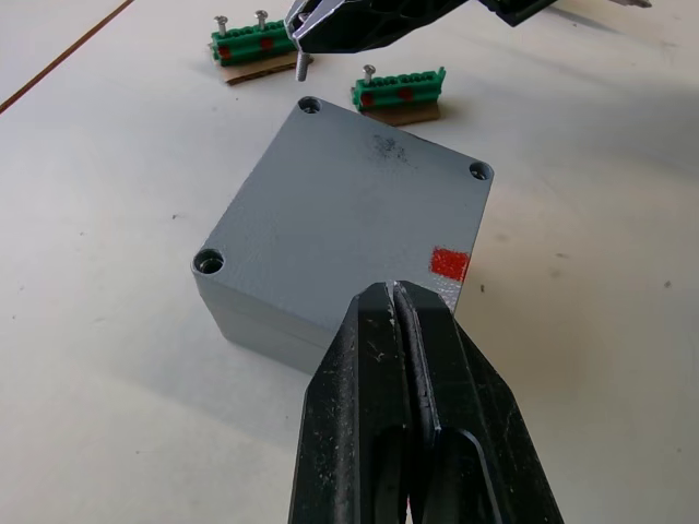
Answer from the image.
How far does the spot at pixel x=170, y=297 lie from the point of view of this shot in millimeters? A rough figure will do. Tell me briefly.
About 168 mm from the camera.
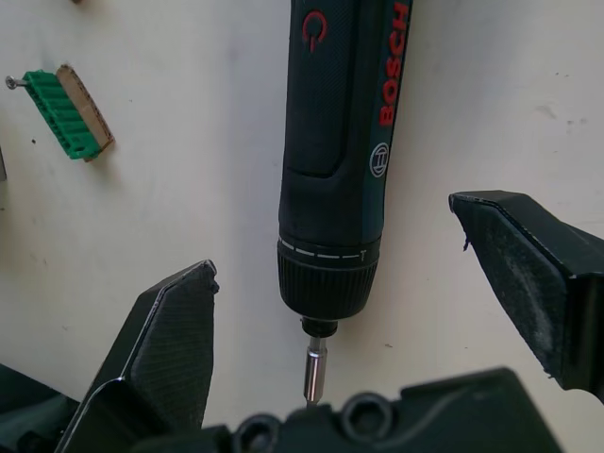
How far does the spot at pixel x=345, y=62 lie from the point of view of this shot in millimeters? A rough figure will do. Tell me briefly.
About 102 mm from the camera.
